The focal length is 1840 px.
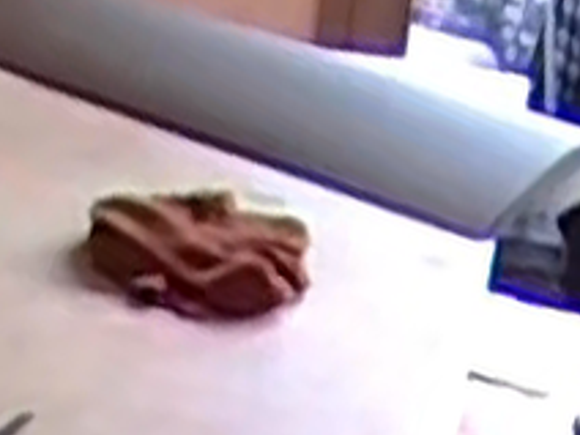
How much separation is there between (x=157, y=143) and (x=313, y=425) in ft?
0.99

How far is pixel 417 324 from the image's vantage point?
110.2 cm

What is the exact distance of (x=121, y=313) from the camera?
1.05m

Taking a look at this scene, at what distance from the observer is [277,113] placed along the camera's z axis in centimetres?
158.5

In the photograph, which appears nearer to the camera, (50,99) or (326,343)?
(326,343)

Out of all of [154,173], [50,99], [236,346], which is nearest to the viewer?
[236,346]

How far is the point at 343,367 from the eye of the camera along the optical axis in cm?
103.9

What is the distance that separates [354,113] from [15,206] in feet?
1.27

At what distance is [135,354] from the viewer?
1027mm

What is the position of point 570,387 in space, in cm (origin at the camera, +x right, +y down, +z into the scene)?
(18.8, 11.5, 127.0)

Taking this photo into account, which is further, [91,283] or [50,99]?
[50,99]

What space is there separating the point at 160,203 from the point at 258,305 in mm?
92

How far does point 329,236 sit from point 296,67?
0.36 meters

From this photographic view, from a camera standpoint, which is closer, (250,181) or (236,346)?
(236,346)

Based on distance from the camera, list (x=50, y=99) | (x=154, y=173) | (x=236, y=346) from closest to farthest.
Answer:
(x=236, y=346), (x=154, y=173), (x=50, y=99)

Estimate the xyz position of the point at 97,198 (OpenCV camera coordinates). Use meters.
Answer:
(-0.119, -0.012, 1.132)

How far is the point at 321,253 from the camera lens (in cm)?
111.4

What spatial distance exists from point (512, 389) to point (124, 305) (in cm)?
29.9

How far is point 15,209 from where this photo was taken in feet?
3.86

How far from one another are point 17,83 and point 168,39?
297 millimetres

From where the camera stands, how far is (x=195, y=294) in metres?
1.06

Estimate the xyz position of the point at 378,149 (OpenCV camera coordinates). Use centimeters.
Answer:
(7.3, -5.7, 153.4)

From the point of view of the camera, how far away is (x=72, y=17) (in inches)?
68.31
